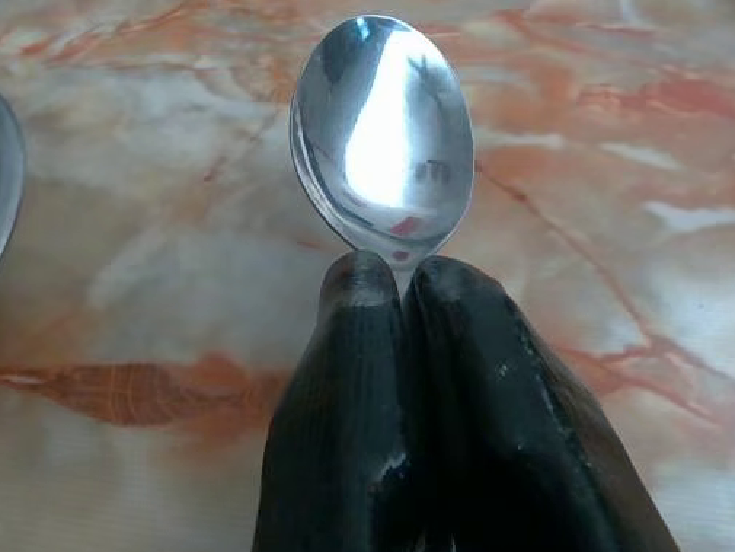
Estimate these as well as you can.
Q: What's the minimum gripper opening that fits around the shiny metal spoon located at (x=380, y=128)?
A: The shiny metal spoon located at (x=380, y=128): about 4.5cm.
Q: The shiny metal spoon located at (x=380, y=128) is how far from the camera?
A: Roughly 13.0cm from the viewpoint.
